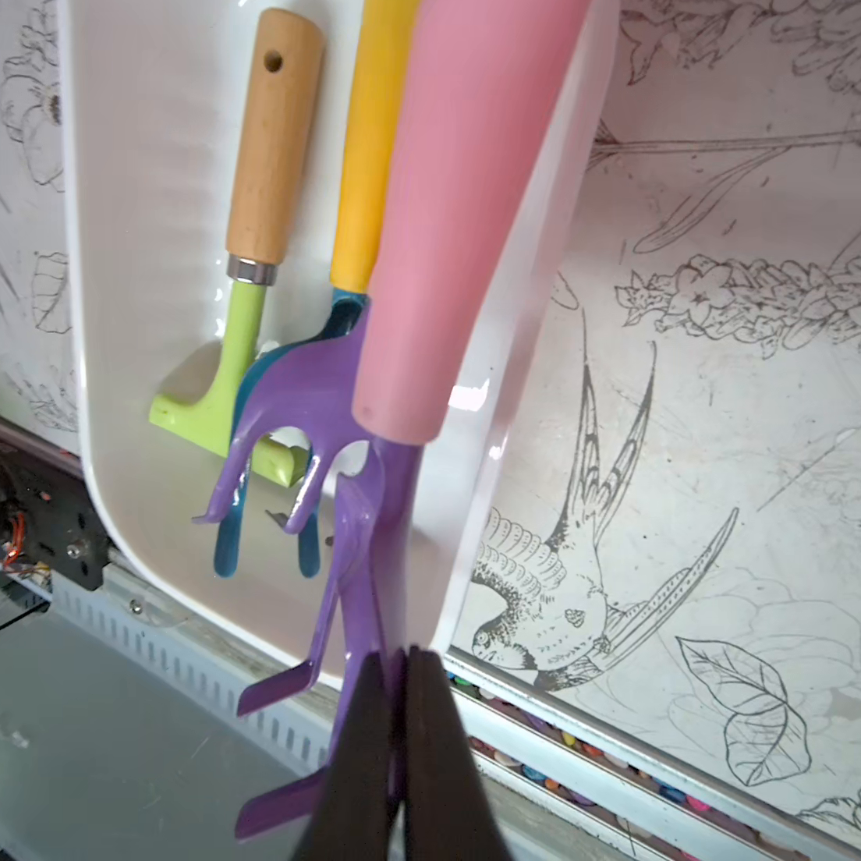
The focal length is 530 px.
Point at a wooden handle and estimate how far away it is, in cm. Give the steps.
Location: (290, 40)
Opposite edges: (242, 131), (306, 141)
Span in the image = sqrt((306 - 242)^2 + (141 - 131)^2) = 65 px
Real span: about 2.3 cm
Distance = focal length * real span / span in the image = 530 * 2.3 / 65 = 18.8 cm
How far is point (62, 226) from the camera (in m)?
0.280
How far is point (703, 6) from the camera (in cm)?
15.3
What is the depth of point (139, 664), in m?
0.362
